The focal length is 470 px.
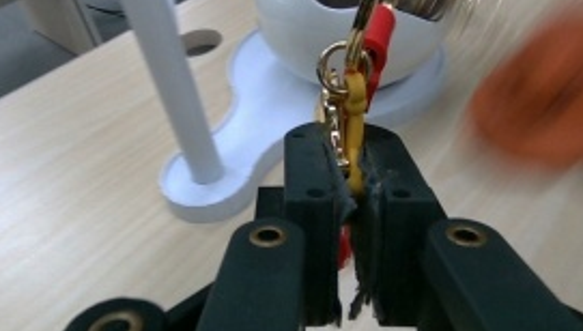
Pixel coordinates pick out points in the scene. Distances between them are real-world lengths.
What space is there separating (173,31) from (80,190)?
0.486ft

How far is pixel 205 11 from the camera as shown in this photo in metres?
0.47

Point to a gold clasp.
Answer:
(353, 97)

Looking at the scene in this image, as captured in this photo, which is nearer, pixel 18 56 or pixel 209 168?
pixel 209 168

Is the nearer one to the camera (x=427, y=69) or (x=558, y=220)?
(x=558, y=220)

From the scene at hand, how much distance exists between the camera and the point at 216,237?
267 mm

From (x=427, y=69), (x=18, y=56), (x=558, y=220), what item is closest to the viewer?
(x=558, y=220)

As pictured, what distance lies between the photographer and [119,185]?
0.31 meters

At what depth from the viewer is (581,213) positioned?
0.25m

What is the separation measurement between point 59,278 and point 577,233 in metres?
0.28

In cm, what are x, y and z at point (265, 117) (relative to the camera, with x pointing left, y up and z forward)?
(1.7, 3.3, 31.5)

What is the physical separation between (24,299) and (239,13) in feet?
1.04

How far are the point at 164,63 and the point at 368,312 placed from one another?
15.3 cm

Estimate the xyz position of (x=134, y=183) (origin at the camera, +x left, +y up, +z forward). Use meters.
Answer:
(0.102, -0.011, 0.307)

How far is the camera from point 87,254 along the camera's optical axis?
271 millimetres

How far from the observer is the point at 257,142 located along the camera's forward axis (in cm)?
29.7

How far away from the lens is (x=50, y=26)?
1.79m

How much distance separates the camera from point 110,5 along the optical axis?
2.00m
